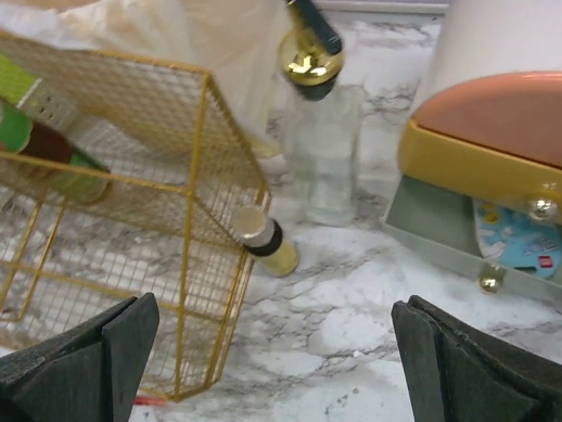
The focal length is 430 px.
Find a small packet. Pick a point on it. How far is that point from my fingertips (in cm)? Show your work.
Where the fingertips would meet: at (275, 306), depth ≈ 14.9 cm
Small packet: at (511, 241), depth ≈ 40.0 cm
Forward = object depth − fingertip depth = 40.0 − 14.9 = 25.1 cm
Right of the fingertips ≈ 21.4 cm
Down from the fingertips ≈ -2.8 cm
Straight-line distance = √(forward² + right² + down²) = √(25.1² + 21.4² + (-2.8)²) = 33.1 cm
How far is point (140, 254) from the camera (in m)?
0.494
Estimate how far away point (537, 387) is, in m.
0.067
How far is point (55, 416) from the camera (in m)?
0.087
